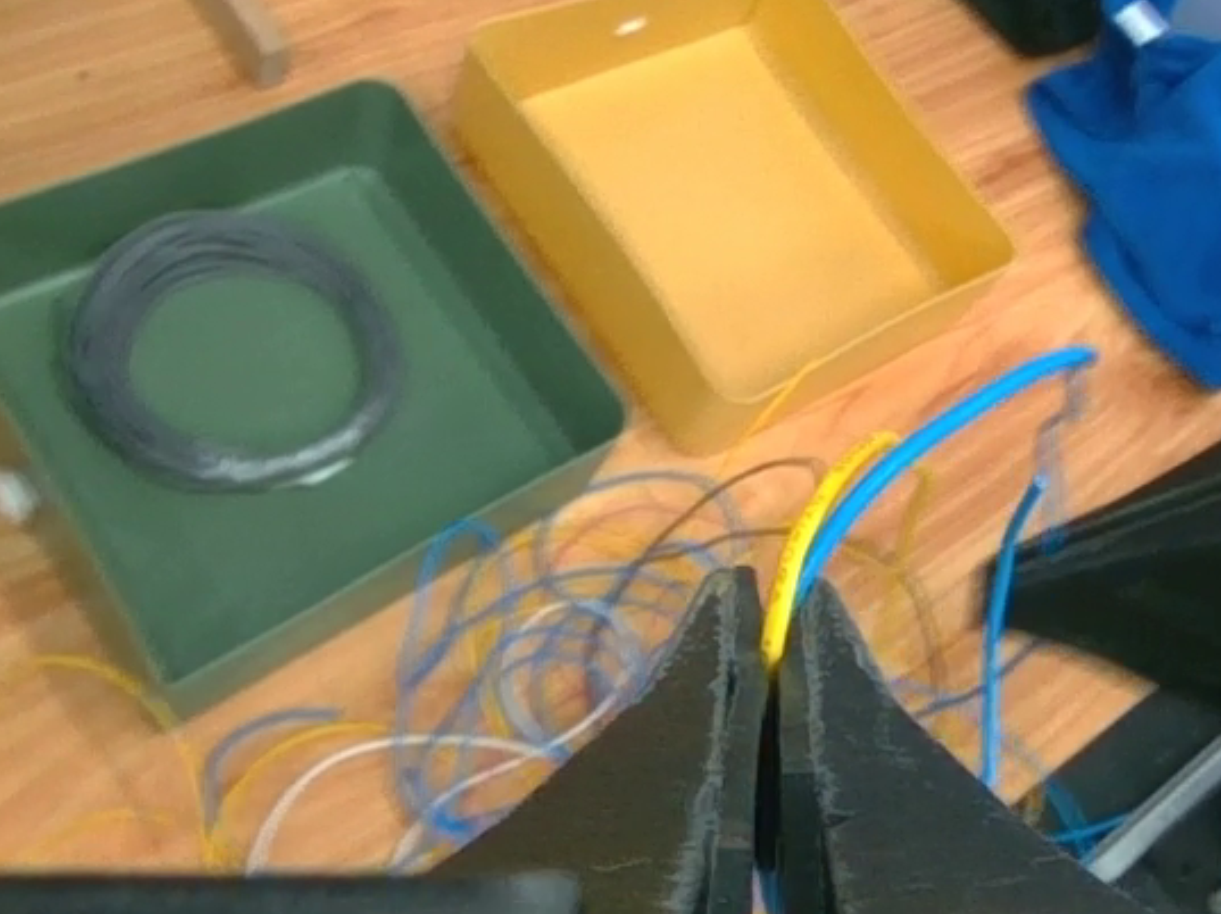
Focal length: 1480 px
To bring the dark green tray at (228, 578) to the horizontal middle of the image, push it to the right.
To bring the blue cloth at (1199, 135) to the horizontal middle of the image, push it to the left.
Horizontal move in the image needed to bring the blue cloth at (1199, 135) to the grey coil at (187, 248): left.
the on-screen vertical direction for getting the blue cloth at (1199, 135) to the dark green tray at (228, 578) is down
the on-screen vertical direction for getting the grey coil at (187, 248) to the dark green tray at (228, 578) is down
